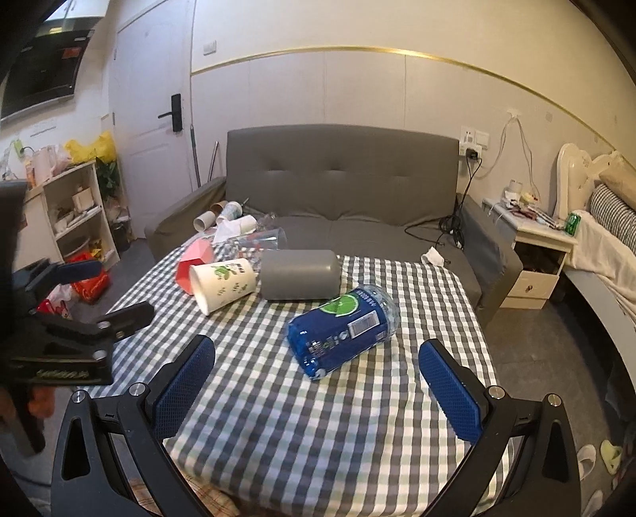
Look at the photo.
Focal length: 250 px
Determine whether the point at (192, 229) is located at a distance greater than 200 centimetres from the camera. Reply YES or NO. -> NO
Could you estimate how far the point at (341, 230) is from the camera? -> I'd estimate 103.2 centimetres.
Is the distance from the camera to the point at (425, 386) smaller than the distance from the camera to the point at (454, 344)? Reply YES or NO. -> YES
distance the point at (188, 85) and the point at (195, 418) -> Close to 161.8 centimetres.
